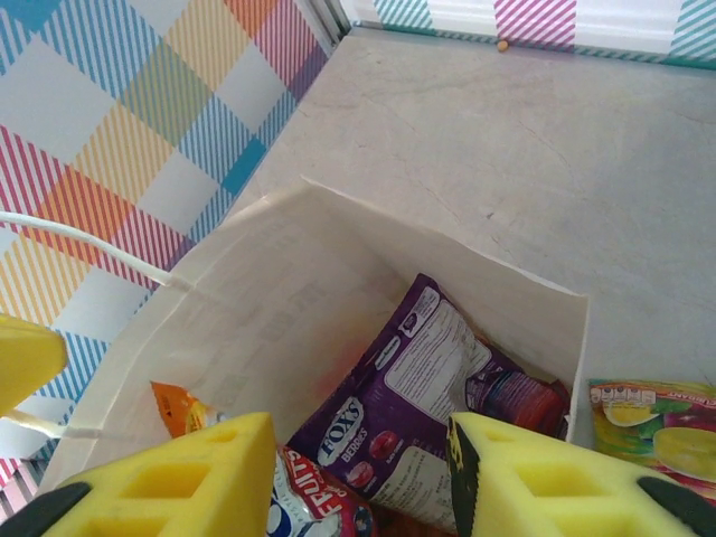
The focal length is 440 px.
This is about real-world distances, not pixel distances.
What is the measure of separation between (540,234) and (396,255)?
231 mm

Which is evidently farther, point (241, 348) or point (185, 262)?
point (241, 348)

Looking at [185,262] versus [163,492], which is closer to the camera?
[163,492]

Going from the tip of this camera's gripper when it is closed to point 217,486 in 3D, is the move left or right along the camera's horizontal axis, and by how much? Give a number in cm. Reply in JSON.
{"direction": "left", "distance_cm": 2.1}

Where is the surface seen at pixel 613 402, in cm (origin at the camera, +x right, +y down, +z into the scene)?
(18.4, 9.3, 30.7)

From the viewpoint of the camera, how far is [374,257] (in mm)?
241

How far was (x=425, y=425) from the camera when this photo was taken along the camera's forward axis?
242 mm

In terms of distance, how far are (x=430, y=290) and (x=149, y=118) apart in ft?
1.426

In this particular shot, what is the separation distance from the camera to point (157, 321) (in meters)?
0.199

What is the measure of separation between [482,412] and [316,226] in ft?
0.514

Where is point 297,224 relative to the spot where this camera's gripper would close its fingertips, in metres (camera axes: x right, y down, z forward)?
(-0.027, -0.056, 0.106)

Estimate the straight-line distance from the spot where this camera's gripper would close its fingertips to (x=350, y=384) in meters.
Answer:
0.156

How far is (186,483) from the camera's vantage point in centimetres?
7.1

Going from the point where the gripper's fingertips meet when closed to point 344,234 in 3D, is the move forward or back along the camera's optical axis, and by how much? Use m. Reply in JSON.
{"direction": "forward", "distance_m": 0.122}

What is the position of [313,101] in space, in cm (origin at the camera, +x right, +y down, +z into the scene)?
(-5.2, -22.7, 58.8)

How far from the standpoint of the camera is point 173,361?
210 mm

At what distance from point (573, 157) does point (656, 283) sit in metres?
0.138

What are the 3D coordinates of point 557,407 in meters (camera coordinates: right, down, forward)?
(0.123, 0.083, 0.263)

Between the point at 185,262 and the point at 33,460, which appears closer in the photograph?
the point at 185,262

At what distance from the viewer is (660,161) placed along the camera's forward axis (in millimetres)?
376

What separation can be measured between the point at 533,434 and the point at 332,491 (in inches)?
6.44

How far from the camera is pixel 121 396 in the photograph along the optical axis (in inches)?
7.65

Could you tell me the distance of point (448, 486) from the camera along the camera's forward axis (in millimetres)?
251

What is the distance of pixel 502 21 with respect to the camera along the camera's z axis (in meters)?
0.488

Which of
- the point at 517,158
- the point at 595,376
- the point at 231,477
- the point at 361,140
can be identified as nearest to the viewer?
the point at 231,477

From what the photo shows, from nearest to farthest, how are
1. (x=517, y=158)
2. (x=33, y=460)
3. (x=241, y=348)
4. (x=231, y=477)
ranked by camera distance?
(x=231, y=477) < (x=241, y=348) < (x=517, y=158) < (x=33, y=460)

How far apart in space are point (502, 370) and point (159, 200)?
0.473 meters
